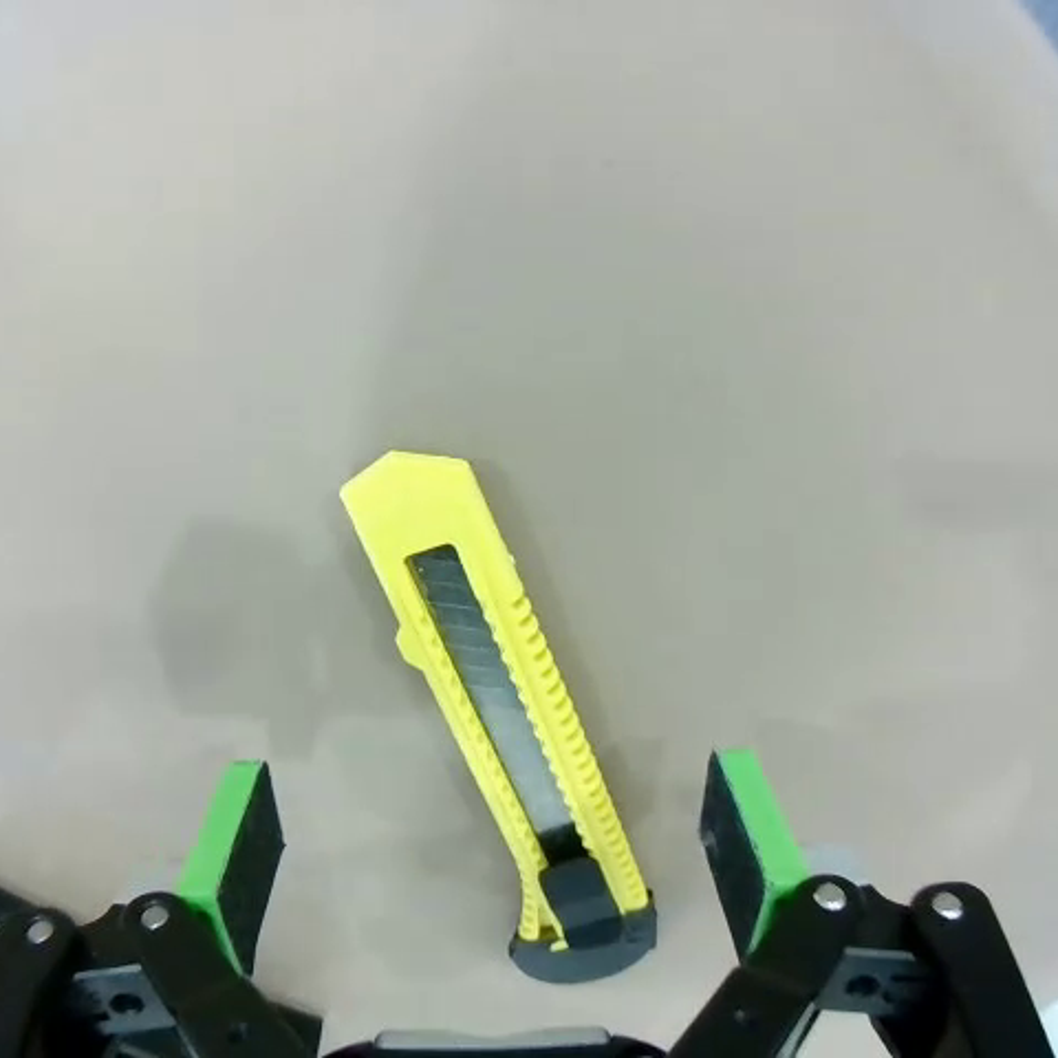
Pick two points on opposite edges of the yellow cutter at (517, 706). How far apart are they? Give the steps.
Physical size ≈ 2.4 cm
Opposite edges: (452, 731), (565, 689)
Apparent size = √((565 − 452)² + (731 − 689)²) = 121 px
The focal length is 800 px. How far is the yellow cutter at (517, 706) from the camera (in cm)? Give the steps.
Depth = focal length × physical size / apparent size = 800 × 2.4 / 121 = 15.9 cm
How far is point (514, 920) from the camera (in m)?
0.192
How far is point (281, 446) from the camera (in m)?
0.141
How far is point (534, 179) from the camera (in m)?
0.122
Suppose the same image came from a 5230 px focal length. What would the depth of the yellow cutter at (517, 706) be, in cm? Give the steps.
Depth = focal length × physical size / apparent size = 5230 × 2.4 / 121 = 103.7 cm
